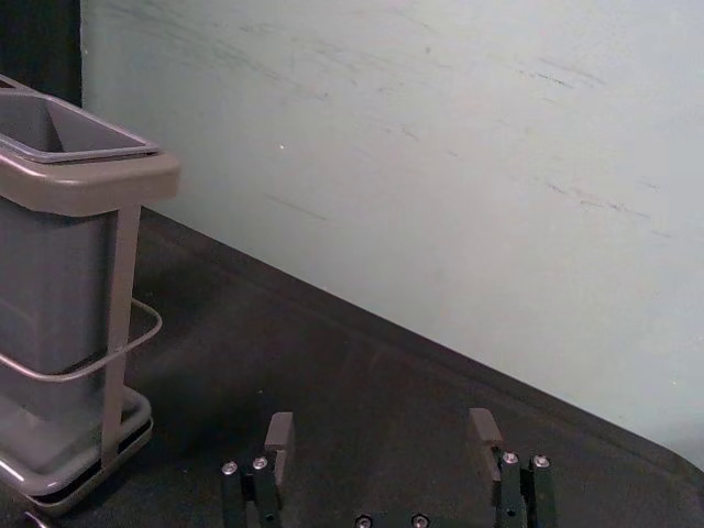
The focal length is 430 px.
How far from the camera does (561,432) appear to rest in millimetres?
572

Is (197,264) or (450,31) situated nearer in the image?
(450,31)

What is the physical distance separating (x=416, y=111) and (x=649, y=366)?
0.52 m

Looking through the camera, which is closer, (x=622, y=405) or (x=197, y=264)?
(x=197, y=264)

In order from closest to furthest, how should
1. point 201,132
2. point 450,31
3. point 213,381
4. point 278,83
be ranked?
1. point 213,381
2. point 450,31
3. point 278,83
4. point 201,132

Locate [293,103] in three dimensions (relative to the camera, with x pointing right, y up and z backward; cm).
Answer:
(-9.2, 25.5, -68.4)

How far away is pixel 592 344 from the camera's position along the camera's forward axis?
2.204ft

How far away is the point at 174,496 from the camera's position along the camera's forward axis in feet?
1.27

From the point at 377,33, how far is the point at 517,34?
0.19 m

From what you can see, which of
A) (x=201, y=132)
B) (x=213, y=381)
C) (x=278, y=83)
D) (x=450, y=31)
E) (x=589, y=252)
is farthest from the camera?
(x=201, y=132)

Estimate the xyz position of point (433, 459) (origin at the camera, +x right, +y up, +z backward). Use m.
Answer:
(0.095, -0.224, -0.496)

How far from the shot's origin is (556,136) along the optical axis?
1.921ft

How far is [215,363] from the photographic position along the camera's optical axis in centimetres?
51.1

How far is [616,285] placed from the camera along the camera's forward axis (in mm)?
629

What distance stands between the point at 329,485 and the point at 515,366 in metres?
0.42

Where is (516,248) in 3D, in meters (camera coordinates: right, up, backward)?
(0.250, 0.026, -0.656)

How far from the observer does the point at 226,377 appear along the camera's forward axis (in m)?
0.50

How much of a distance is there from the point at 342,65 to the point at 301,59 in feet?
0.22

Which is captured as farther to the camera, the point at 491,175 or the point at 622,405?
the point at 622,405

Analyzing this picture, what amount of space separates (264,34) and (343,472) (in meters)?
0.62

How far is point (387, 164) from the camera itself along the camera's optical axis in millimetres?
672

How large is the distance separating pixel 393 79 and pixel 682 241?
457 millimetres

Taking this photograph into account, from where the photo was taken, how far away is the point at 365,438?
0.49 m
